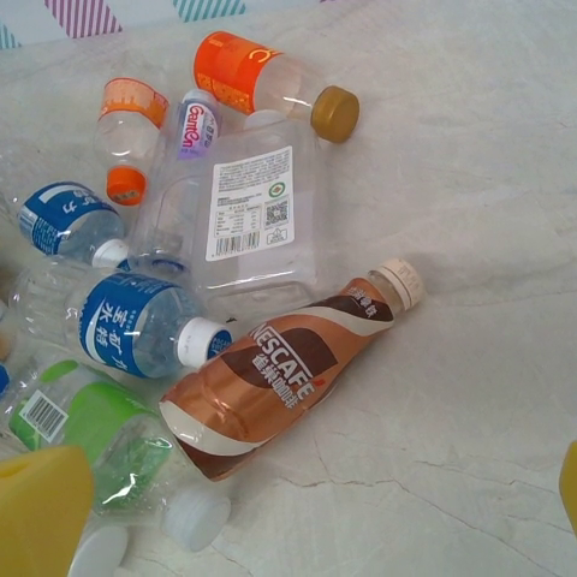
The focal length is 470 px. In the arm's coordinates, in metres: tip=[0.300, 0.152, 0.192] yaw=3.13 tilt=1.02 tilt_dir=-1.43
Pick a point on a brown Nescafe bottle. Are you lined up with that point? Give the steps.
Brown Nescafe bottle: pixel (286, 373)
Going straight down, the gripper lands at: (411, 534)
Offset right in the picture: about -0.051 m
Offset up in the picture: about 0.073 m
Picture right, in the arm's axes = (cos(yaw), sin(yaw)) = (cos(3.13), sin(3.13)) = (-1.000, 0.012)
Picture up, in the arm's axes = (-sin(yaw), cos(yaw)) = (-0.012, -1.000)
Move = offset right * picture right + offset up * picture up = -0.051 * (-1.000, 0.012) + 0.073 * (-0.012, -1.000) = (0.050, -0.074) m
Goal = tip + move = (0.300, 0.152) + (0.050, -0.074) = (0.350, 0.078) m
Distance to move = sqrt(0.050^2 + (-0.074)^2) = 0.089 m
Lined up (within 0.02 m)? 0.089 >= 0.02, so no
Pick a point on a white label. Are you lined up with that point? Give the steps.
White label: pixel (253, 216)
Going straight down, the gripper lands at: (411, 534)
Offset right in the picture: about -0.078 m
Offset up in the picture: about 0.185 m
Picture right, in the arm's axes = (cos(yaw), sin(yaw)) = (cos(3.13), sin(3.13)) = (-1.000, 0.012)
Picture up, in the arm's axes = (-sin(yaw), cos(yaw)) = (-0.012, -1.000)
Move = offset right * picture right + offset up * picture up = -0.078 * (-1.000, 0.012) + 0.185 * (-0.012, -1.000) = (0.076, -0.186) m
Goal = tip + move = (0.300, 0.152) + (0.076, -0.186) = (0.376, -0.034) m
Distance to move = sqrt(0.076^2 + (-0.186)^2) = 0.201 m
Lined up (within 0.02 m)? 0.201 >= 0.02, so no
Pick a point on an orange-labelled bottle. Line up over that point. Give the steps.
Orange-labelled bottle: pixel (256, 75)
Going straight down, the gripper lands at: (411, 534)
Offset right in the picture: about -0.081 m
Offset up in the picture: about 0.324 m
Picture right, in the arm's axes = (cos(yaw), sin(yaw)) = (cos(3.13), sin(3.13)) = (-1.000, 0.012)
Picture up, in the arm's axes = (-sin(yaw), cos(yaw)) = (-0.012, -1.000)
Move = offset right * picture right + offset up * picture up = -0.081 * (-1.000, 0.012) + 0.324 * (-0.012, -1.000) = (0.077, -0.325) m
Goal = tip + move = (0.300, 0.152) + (0.077, -0.325) = (0.377, -0.173) m
Distance to move = sqrt(0.077^2 + (-0.325)^2) = 0.334 m
Lined up already (within 0.02 m)? 0.334 >= 0.02, so no
